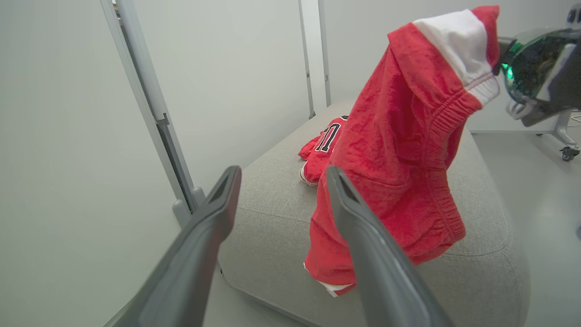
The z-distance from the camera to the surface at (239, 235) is 43 cm.
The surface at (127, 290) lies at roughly 56 cm from the camera.
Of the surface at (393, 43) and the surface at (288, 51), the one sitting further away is the surface at (288, 51).
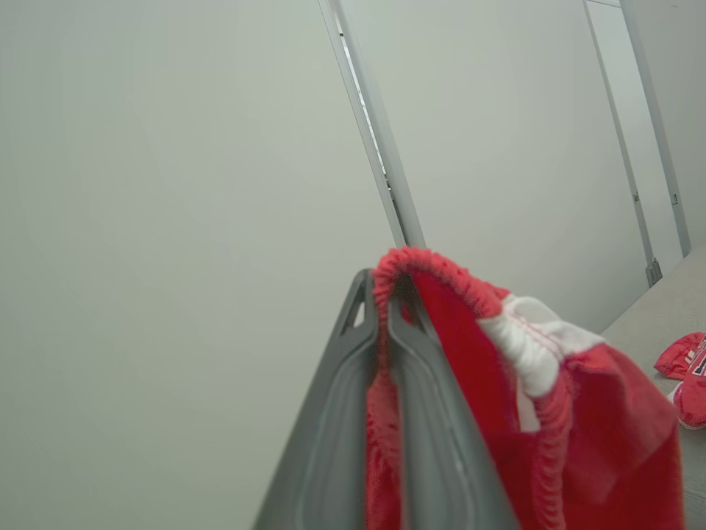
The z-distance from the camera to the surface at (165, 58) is 56 cm.
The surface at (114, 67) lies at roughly 53 cm from the camera.
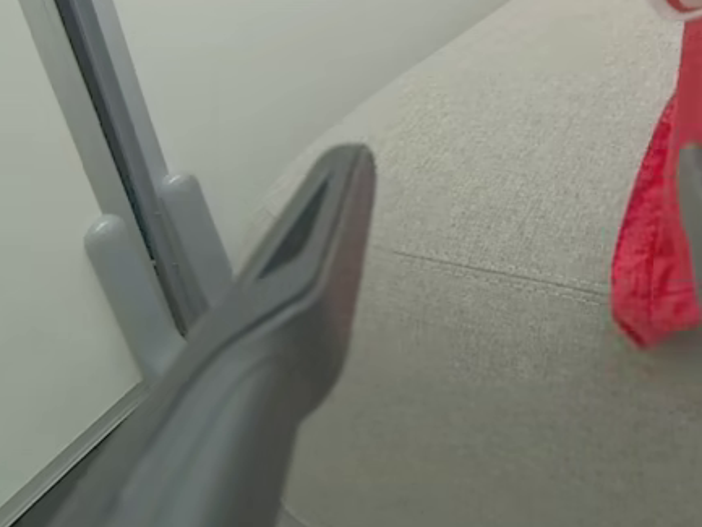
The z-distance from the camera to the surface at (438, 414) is 42 cm.
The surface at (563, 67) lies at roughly 49 cm from the camera.
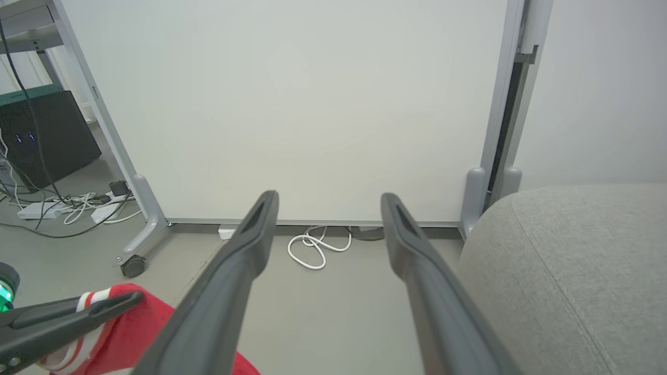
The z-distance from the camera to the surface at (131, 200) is 113 cm.
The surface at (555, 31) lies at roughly 45 cm from the camera.
